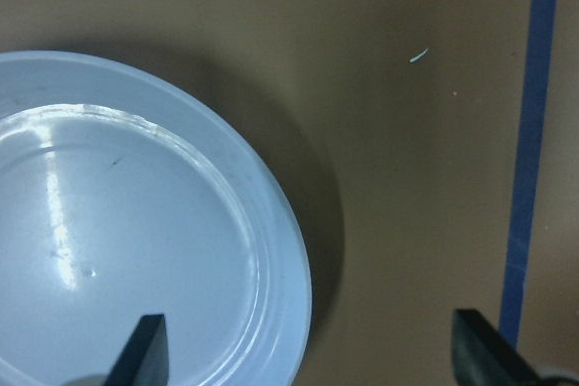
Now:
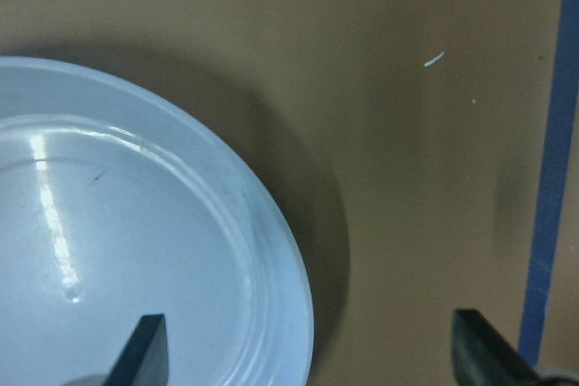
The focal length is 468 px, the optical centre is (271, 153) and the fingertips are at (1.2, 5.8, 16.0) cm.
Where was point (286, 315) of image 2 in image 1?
[287, 290]
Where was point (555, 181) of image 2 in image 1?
[529, 167]
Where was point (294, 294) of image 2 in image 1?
[294, 270]
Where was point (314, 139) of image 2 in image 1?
[312, 127]
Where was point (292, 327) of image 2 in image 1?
[292, 300]
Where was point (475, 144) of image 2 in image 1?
[457, 133]
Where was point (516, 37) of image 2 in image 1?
[491, 36]
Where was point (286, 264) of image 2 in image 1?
[287, 242]
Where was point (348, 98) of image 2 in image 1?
[343, 90]
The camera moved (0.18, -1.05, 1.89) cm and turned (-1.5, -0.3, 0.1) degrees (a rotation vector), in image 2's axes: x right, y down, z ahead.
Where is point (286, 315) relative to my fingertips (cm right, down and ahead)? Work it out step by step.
Match in image 1: (287, 290)
Lens distortion: small
Without the rotation = (287, 290) rotated by (1.5, 0.3, -0.1) degrees = (290, 277)
Shift in y = 277 - 315 = -38 px
Pixels from centre = 277 - 153 = 124 px
Depth = (focal length * move down - pixels from centre * move ahead) / shift = (468 * (-1.05) - 124 * 1.89) / (-38) = (-491.4 - 234.36) / (-38) = -725.76 / (-38) = 19.1 cm
Right of the camera = (x - centre x) * depth / focal length = (286 - 271) * 19.1 / 468 = 0.6 cm
Down from the camera = (y - centre y) * depth / focal length = (315 - 153) * 19.1 / 468 = 6.6 cm
From the fingertips = (right, down, depth) - fingertips = (0.6, 6.6, 19.1) - (1.2, 5.8, 16.0) = (-0.6, 0.8, 3.1) cm
If I closed now, would that point be between the fingertips? no
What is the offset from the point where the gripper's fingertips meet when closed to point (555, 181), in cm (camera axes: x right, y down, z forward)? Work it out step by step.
Match in image 1: (529, 167)
Lens distortion: small
Without the rotation = (529, 167) rotated by (1.5, 0.3, -0.1) degrees = (532, 154)
Shift in y = 154 - 181 = -27 px
Pixels from centre = 154 - 153 = 1 px
Depth = (focal length * move down - pixels from centre * move ahead) / shift = (468 * (-1.05) - 1 * 1.89) / (-27) = (-491.4 - 1.89) / (-27) = -493.29 / (-27) = 18.3 cm
Right of the camera = (x - centre x) * depth / focal length = (555 - 271) * 18.3 / 468 = 11.1 cm
Down from the camera = (y - centre y) * depth / focal length = (181 - 153) * 18.3 / 468 = 1.1 cm
From the fingertips = (right, down, depth) - fingertips = (11.1, 1.1, 18.3) - (1.2, 5.8, 16.0) = (9.9, -4.7, 2.3) cm
If I closed now, would that point be between the fingertips? no
